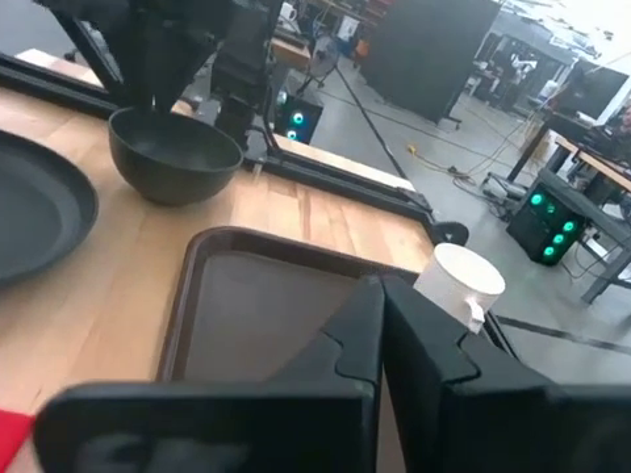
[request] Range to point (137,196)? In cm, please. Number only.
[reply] 50.9
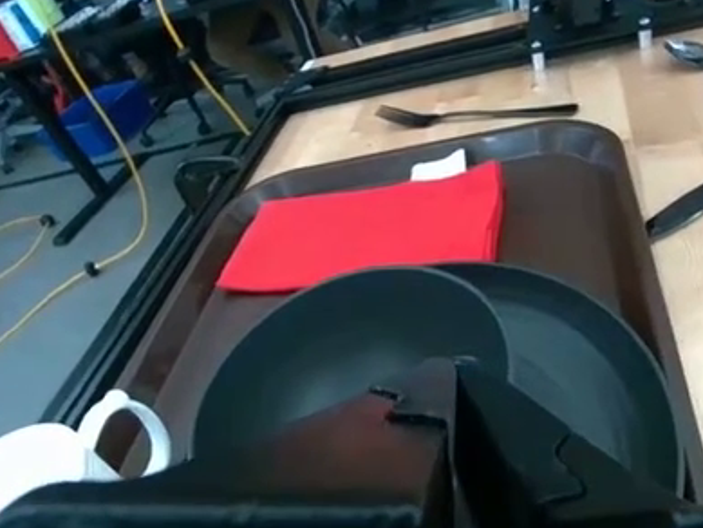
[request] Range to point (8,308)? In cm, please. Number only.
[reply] 246.9
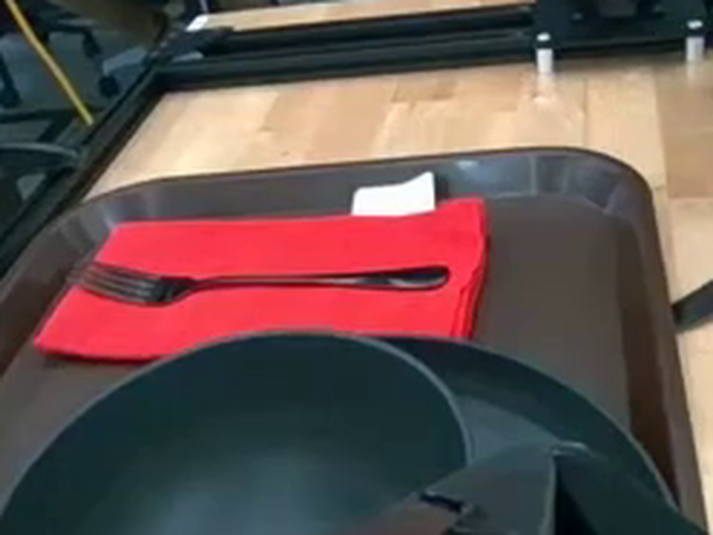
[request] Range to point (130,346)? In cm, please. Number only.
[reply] 47.4
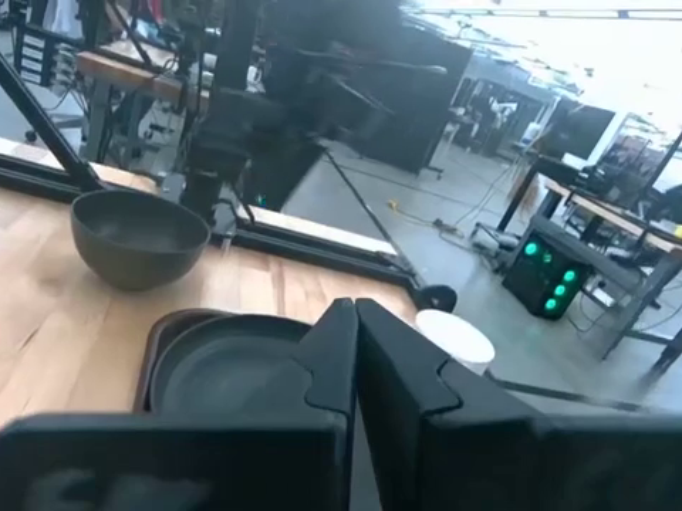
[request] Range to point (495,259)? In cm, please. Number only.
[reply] 475.9
